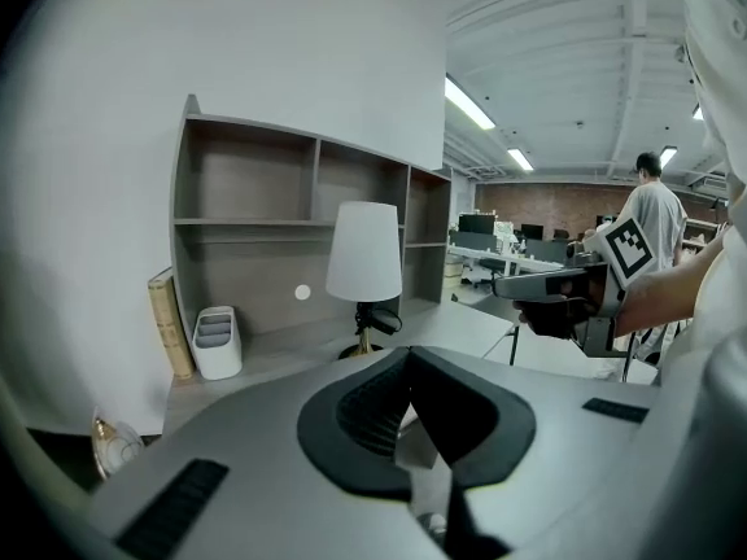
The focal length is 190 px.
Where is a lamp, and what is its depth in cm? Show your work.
Position in the image: (365, 263)
Edges: (327, 280), (401, 280)
Size in the image = 401 − 327 = 74 px
Real size ≈ 14.2 cm
Distance = focal length × real size / size in the image = 190 × 14.2 / 74 = 36.5 cm
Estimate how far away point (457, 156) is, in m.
4.12
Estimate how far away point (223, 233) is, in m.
0.40
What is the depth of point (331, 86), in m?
0.51
